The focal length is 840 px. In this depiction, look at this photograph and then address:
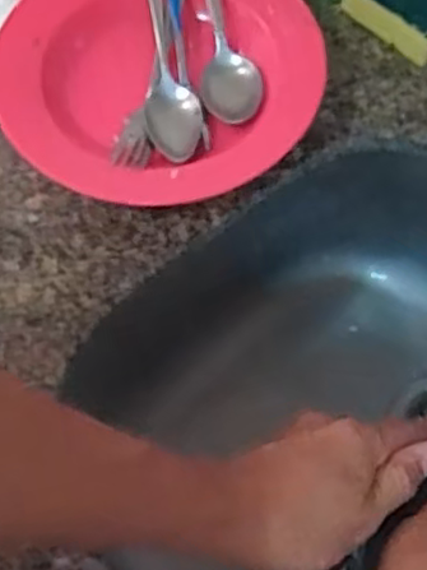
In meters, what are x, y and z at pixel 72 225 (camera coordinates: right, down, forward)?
(-0.090, -0.039, 0.536)

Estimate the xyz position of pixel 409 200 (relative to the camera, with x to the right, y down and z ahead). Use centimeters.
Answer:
(16.0, -6.9, 68.1)

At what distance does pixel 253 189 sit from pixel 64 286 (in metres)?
0.135

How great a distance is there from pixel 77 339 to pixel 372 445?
18.0cm

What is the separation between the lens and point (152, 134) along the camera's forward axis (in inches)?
21.48

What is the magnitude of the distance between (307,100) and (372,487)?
233 mm

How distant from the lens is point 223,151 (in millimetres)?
527

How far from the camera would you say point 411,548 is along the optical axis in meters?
0.438

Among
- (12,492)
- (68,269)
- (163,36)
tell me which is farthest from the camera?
(163,36)

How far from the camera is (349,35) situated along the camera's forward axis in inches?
23.06

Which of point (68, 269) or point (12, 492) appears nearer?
point (12, 492)

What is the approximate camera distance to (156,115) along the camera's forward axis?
54.6 centimetres

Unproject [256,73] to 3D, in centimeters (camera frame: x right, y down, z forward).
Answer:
(2.9, -14.2, 55.1)

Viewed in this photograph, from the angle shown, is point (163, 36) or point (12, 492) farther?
point (163, 36)

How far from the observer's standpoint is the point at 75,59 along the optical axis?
22.37 inches

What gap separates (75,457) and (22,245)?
193mm

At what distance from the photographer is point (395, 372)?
722 millimetres

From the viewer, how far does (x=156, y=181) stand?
517 millimetres

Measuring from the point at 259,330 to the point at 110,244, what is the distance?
0.769 ft

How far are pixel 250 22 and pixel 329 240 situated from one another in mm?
214

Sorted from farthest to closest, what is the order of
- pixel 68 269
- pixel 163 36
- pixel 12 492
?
pixel 163 36 > pixel 68 269 > pixel 12 492

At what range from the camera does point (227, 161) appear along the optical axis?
518 millimetres
